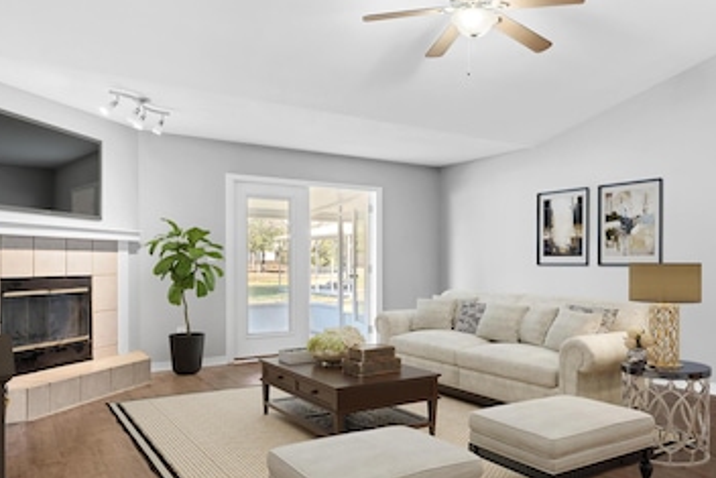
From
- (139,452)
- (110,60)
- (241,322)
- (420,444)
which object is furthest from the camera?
(241,322)

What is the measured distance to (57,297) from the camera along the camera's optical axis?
5797mm

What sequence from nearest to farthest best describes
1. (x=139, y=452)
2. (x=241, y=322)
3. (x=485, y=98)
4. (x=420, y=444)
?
(x=420, y=444)
(x=139, y=452)
(x=485, y=98)
(x=241, y=322)

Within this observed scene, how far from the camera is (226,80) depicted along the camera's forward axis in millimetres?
5009

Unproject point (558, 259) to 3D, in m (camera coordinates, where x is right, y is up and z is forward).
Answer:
(2.25, -0.23, 6.56)

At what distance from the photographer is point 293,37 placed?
14.7 feet

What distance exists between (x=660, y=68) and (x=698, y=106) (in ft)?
1.61

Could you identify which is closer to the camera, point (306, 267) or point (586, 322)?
point (586, 322)

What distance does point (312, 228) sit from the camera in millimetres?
7955

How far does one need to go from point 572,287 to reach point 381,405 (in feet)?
11.5

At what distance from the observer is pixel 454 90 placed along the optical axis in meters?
5.46

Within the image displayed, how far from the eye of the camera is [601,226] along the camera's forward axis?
19.9ft

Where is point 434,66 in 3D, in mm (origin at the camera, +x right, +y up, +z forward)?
(648, 1405, 5001)

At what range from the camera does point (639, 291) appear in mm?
3428

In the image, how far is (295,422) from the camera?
4234 millimetres

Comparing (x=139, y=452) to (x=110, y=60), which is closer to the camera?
(x=139, y=452)

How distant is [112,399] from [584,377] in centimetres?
383

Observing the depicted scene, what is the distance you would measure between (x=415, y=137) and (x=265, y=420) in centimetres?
348

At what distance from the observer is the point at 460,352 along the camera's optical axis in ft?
16.1

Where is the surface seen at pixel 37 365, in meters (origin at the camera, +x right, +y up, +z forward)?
(-2.64, -1.07, 5.51)

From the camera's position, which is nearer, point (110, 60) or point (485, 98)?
point (110, 60)

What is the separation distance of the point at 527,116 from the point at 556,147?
79 cm

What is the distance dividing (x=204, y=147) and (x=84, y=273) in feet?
6.09
